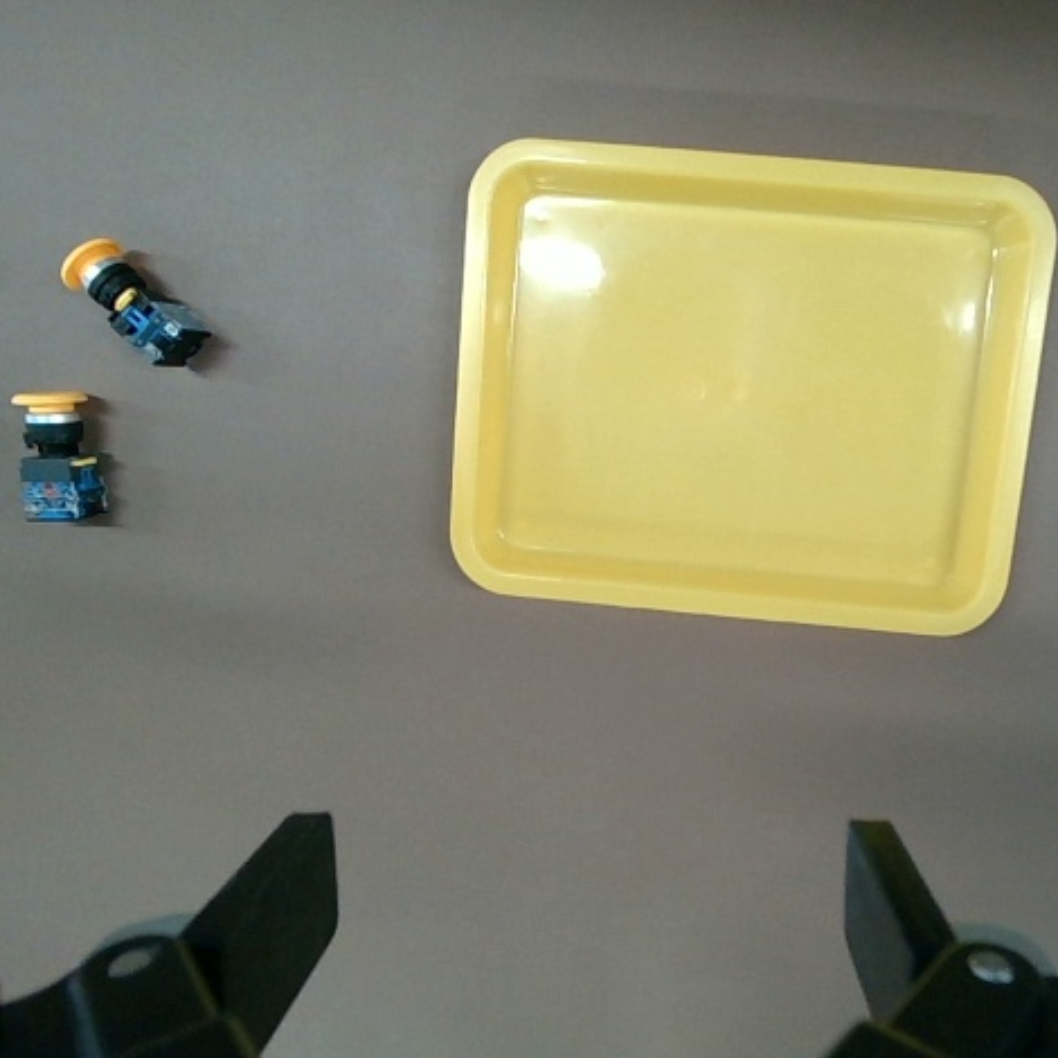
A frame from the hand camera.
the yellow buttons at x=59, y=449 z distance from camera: 21.1 inches
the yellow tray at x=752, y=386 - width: 13.2 inches
